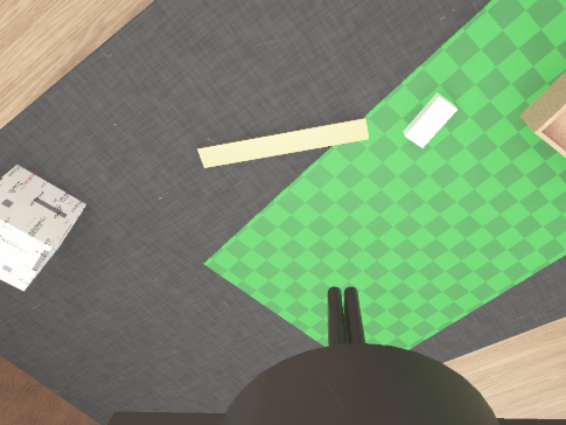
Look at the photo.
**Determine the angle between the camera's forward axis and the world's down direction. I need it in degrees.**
35

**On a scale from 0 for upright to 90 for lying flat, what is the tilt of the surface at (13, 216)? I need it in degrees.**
0

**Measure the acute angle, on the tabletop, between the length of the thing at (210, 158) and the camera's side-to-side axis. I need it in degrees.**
14

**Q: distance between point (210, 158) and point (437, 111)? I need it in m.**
0.24

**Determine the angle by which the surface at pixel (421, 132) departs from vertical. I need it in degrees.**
90

